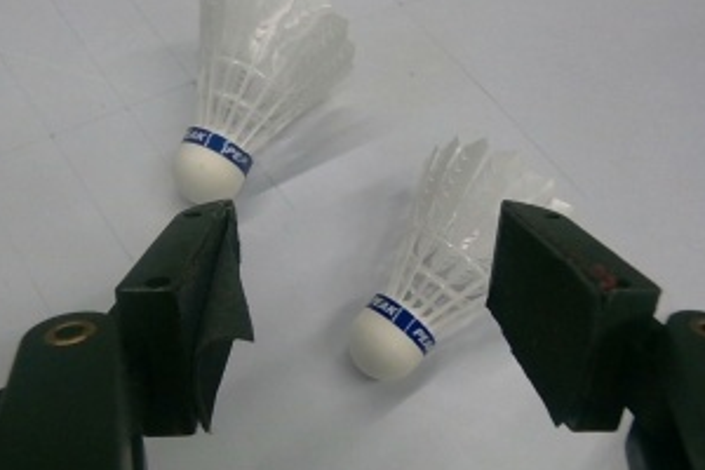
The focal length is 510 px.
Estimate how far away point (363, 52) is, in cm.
24.5
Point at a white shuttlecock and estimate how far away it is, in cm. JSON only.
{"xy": [433, 299], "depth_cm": 16.3}
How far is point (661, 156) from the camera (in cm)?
25.8
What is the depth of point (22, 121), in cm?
19.4
